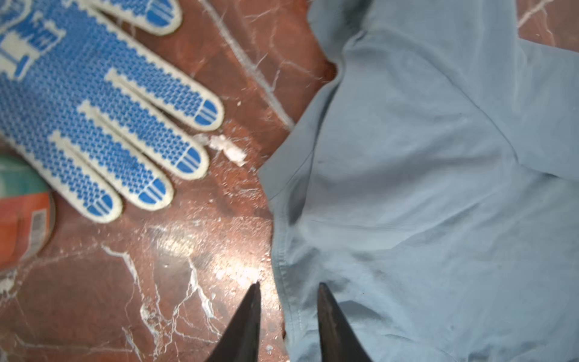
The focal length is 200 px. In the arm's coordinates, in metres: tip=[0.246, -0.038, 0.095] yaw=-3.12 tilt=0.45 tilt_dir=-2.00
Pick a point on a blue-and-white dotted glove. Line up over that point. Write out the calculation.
Blue-and-white dotted glove: at (103, 125)
Spot straight below the gripper: (265, 234)
Offset right in the image ≈ -0.115 m
Offset up in the image ≈ 0.085 m
Image right, in the arm's axes = (cos(yaw), sin(yaw)) = (cos(-3.12), sin(-3.12)) = (-1.000, -0.022)
Image up, in the arm's axes = (-sin(yaw), cos(yaw)) = (0.022, -1.000)
Move = offset right * image right + offset up * image up = -0.115 * (-1.000, -0.022) + 0.085 * (0.022, -1.000) = (0.117, -0.082) m
Target = tip + move = (0.246, -0.038) + (0.117, -0.082) = (0.363, -0.120) m
Length of the move = sqrt(0.117^2 + (-0.082)^2) = 0.143 m
Lined up before moving (within 0.02 m)? 0.143 >= 0.02, so no
